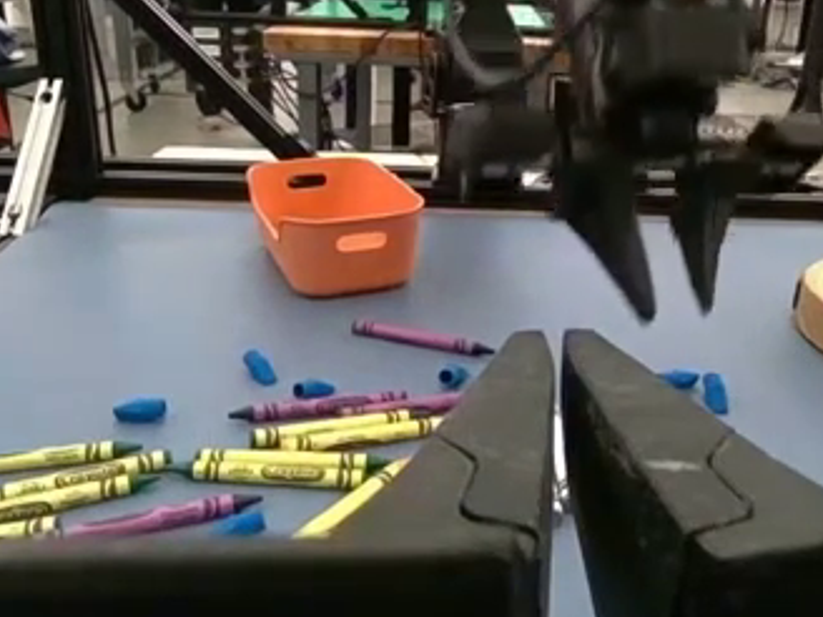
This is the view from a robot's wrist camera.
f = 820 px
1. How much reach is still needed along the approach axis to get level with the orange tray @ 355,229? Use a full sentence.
The fingertips would draw even with the orange tray @ 355,229 after a forward move of 41.4 cm.
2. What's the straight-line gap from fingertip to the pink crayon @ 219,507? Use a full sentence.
Measured at the fingertips, my distance to the pink crayon @ 219,507 is 28.2 cm.
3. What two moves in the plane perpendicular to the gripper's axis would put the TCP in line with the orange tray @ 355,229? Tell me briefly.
You'd move 9.3 cm left and 12.8 cm down.
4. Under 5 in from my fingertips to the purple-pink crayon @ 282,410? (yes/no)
No.
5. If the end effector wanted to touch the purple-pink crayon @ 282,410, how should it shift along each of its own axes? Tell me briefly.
Move 11.1 cm left, 17.2 cm down and 26.4 cm forward.
